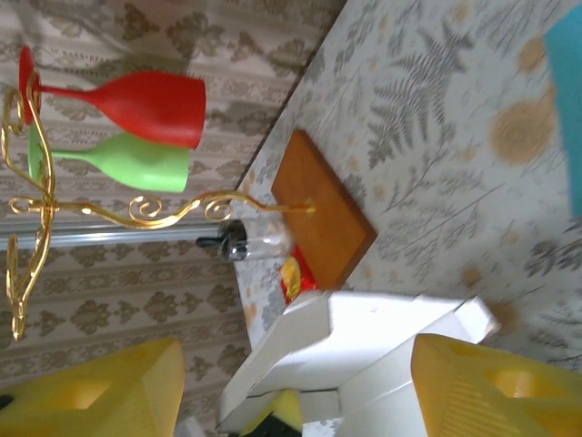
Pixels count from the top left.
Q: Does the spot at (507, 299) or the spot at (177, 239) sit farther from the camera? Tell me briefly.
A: Farther: the spot at (177, 239)
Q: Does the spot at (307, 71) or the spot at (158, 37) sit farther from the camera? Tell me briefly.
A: Farther: the spot at (307, 71)
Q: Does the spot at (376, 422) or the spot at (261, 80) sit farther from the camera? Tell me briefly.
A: Farther: the spot at (261, 80)
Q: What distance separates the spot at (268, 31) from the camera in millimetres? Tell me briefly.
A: That's 460 mm.
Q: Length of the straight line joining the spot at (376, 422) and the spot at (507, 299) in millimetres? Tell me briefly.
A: roughly 163 mm
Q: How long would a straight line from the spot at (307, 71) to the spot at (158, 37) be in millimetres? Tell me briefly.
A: About 203 mm.
